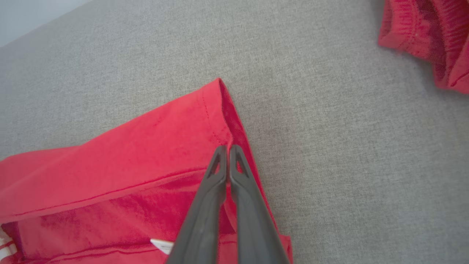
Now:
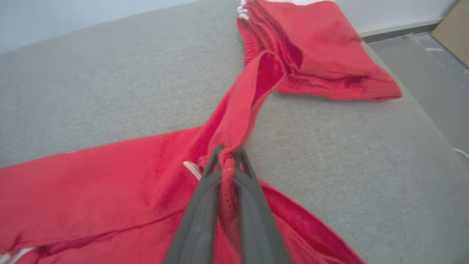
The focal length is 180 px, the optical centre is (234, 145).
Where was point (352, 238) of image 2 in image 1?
out of view
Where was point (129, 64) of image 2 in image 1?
[206, 31]
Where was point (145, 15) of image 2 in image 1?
out of view
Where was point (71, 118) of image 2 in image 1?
[144, 107]
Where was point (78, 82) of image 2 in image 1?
[147, 57]
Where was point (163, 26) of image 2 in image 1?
out of view
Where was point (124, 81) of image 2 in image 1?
[202, 58]
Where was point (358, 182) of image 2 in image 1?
out of view
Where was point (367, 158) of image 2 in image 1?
out of view
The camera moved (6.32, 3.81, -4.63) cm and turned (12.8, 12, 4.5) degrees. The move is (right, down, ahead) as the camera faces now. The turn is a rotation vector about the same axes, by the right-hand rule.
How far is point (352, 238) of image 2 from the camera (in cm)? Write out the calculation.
Match in image 1: out of view, so can't triangulate
Estimated depth: about 14.8 cm
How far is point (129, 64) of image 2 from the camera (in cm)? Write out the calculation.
Match in image 1: (206, 31)
Lens distortion: small
With the camera's turn undone = (206, 31) rotated by (-12.8, -12, -4.5) degrees = (164, 80)
Disparity in x = 164 - 129 = 35 px
Pixels from centre = 164 - 234 = -70 px
Depth = (focal length * move right - pixels from centre * move ahead) / disparity = (180 * 6.32 - (-70) * (-4.63)) / 35 = (1137.6 - 324.1) / 35 = 813.5 / 35 = 23.2 cm
